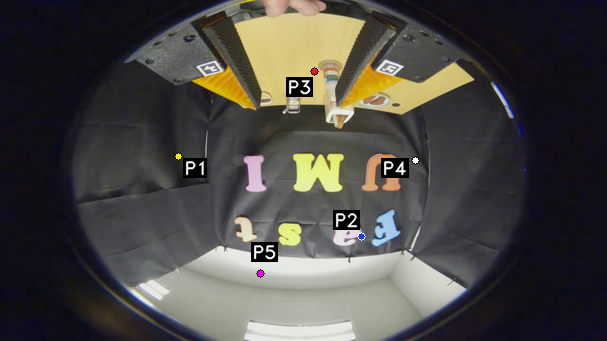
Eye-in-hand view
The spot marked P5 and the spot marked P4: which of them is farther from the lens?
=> the spot marked P5
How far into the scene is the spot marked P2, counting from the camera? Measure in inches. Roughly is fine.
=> around 45 in
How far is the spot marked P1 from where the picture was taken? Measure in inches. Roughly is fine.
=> around 33 in
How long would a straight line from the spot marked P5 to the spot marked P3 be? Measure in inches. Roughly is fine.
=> around 83 in
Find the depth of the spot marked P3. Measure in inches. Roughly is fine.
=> around 22 in
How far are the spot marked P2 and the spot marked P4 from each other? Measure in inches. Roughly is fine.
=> around 35 in
